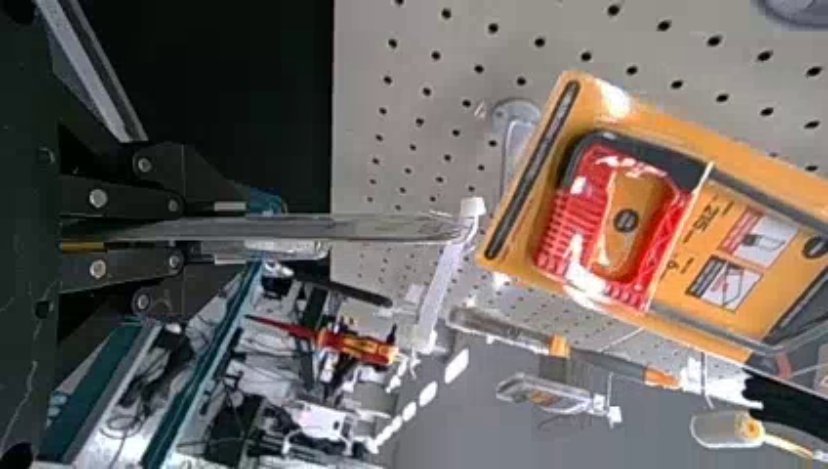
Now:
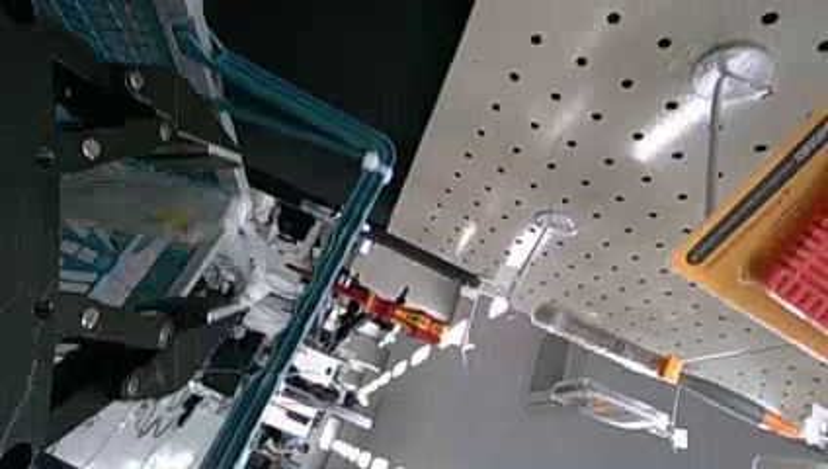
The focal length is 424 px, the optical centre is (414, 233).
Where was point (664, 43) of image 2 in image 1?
[467, 103]
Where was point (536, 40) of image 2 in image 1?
[382, 111]
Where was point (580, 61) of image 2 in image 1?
[419, 121]
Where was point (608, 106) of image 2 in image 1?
[451, 149]
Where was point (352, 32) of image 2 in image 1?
[262, 117]
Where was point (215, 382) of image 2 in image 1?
[218, 453]
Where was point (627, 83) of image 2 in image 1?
[456, 132]
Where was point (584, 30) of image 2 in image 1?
[412, 101]
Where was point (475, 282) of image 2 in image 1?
[388, 301]
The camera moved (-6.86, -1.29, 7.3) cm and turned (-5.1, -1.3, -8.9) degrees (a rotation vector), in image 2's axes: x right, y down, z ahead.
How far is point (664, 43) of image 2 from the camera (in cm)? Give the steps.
Same point in image 1: (467, 103)
Lens distortion: small
Without the rotation = (467, 103) rotated by (5.1, 1.3, 8.9) degrees = (502, 71)
Disparity in x = 502 - 664 = -162 px
Pixels from centre = 502 - 414 = 88 px
Depth = (focal length * move right - pixels from centre * move ahead) / disparity = (424 * (-6.86) - 88 * 7.3) / (-162) = (-2908.64 - 642.4) / (-162) = -3551.04 / (-162) = 21.9 cm
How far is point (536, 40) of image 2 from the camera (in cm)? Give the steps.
Same point in image 1: (382, 111)
Lens distortion: small
Without the rotation = (382, 111) rotated by (5.1, 1.3, 8.9) degrees = (414, 66)
Disparity in x = 414 - 536 = -122 px
Pixels from centre = 414 - 414 = 0 px
Depth = (focal length * move right - pixels from centre * move ahead) / disparity = (424 * (-6.86) - 0 * 7.3) / (-122) = (-2908.64 - 0) / (-122) = -2908.64 / (-122) = 23.8 cm
